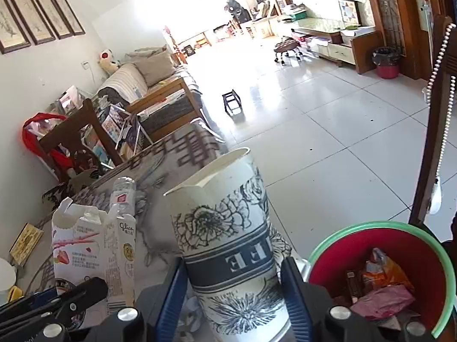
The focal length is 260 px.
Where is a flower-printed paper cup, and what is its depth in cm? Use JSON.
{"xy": [232, 254], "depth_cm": 10.9}
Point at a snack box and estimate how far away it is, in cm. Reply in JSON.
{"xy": [87, 254], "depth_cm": 18.1}
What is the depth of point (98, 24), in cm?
268.1
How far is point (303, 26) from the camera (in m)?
2.67
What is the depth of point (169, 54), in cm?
317.9
